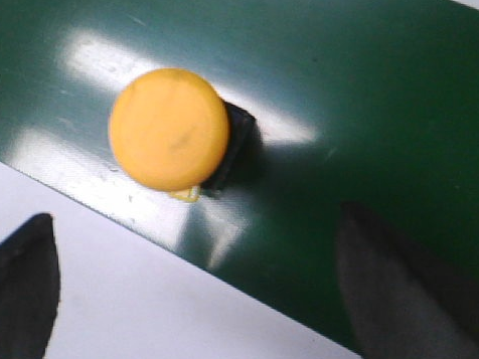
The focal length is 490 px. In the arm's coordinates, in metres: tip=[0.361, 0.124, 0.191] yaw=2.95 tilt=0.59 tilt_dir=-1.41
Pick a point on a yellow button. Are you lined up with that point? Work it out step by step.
Yellow button: at (169, 130)
Going straight down, the gripper lands at: (253, 225)
Error right in the picture ≈ -0.015 m
Error up in the picture ≈ 0.033 m
Picture right, in the arm's axes = (cos(yaw), sin(yaw)) = (cos(2.95), sin(2.95)) = (-0.982, 0.190)
Picture up, in the arm's axes = (-sin(yaw), cos(yaw)) = (-0.190, -0.982)
Move = error right * picture right + error up * picture up = -0.015 * (-0.982, 0.190) + 0.033 * (-0.190, -0.982) = (0.008, -0.035) m
Goal = tip + move = (0.361, 0.124) + (0.008, -0.035) = (0.369, 0.089) m
Length of the move = sqrt(0.008^2 + (-0.035)^2) = 0.036 m
Lined up (within 0.02 m)? 0.036 >= 0.02, so no
